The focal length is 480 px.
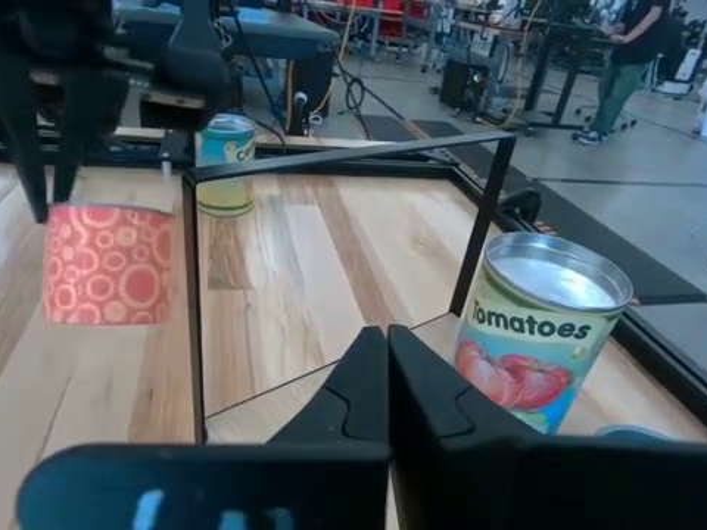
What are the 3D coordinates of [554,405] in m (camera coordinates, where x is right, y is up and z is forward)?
(0.096, -0.068, 0.232)

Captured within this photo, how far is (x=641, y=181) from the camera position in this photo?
3.969 meters

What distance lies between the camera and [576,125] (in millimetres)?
4822

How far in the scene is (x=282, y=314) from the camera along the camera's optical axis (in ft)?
1.304

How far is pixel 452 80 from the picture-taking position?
4.822 metres

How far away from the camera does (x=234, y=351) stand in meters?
0.351

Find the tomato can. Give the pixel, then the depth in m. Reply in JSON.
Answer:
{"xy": [539, 346], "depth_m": 0.213}

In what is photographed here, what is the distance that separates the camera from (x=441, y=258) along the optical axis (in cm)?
52.1

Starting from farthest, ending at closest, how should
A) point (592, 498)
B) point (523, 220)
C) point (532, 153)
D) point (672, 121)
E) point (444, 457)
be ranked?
1. point (672, 121)
2. point (532, 153)
3. point (523, 220)
4. point (444, 457)
5. point (592, 498)

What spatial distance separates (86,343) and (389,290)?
258mm

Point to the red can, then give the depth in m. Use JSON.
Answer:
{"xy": [108, 264], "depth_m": 0.223}

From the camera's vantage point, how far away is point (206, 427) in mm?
234

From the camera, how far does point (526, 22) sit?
4.508 meters

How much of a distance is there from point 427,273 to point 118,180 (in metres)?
0.398

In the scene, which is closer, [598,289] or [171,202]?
[598,289]

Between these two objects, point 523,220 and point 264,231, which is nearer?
point 264,231

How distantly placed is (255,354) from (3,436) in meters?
0.160

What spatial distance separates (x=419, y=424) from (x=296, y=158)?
15.1 cm

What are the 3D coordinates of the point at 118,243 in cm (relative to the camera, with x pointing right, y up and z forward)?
(-11.3, 1.0, 22.3)
